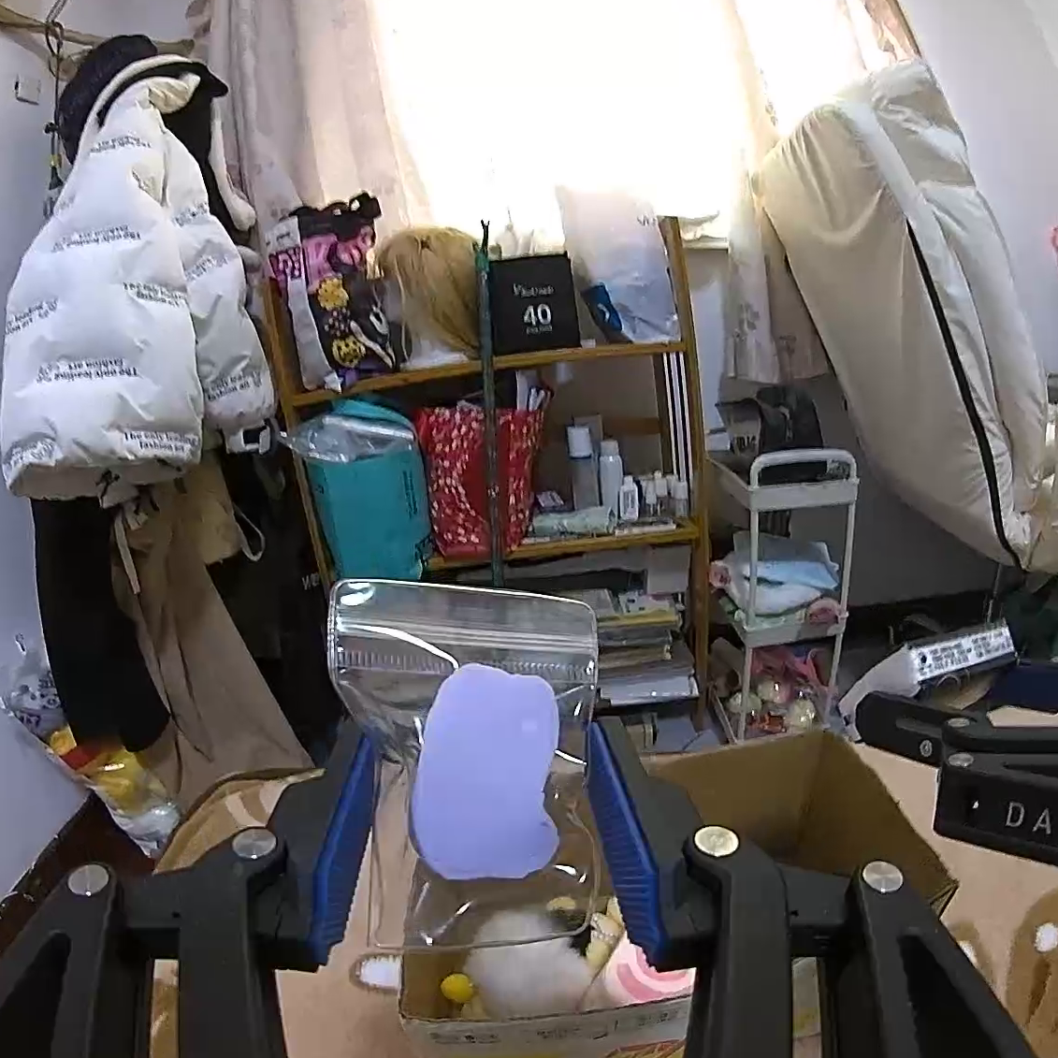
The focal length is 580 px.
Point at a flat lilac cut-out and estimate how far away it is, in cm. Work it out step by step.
Pixel: (488, 785)
Edge pixels: (414, 771), (549, 772)
Apparent size = √((549 - 414)² + (772 - 771)²) = 135 px
True size ≈ 2.7 cm
Depth = focal length · true size / apparent size = 580 · 2.7 / 135 = 11.6 cm
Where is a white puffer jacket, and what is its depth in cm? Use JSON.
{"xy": [119, 350], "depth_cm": 56.4}
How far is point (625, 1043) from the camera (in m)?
0.174
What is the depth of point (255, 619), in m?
1.060
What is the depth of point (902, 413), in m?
0.689
